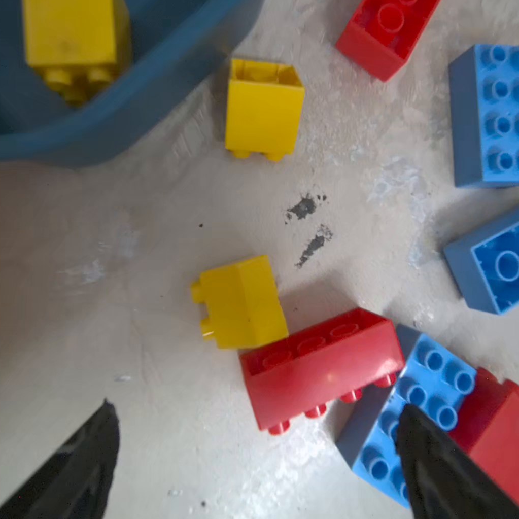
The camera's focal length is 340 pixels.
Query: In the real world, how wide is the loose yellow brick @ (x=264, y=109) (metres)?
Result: About 0.032 metres across.
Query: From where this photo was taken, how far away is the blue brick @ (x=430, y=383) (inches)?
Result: I'd say 6.0 inches.
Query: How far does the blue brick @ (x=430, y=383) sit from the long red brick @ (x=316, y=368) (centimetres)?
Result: About 5.9 centimetres.
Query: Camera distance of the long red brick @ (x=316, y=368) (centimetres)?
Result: 13.4 centimetres from the camera.
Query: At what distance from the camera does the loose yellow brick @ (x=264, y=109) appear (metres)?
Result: It's roughly 0.143 metres from the lens.
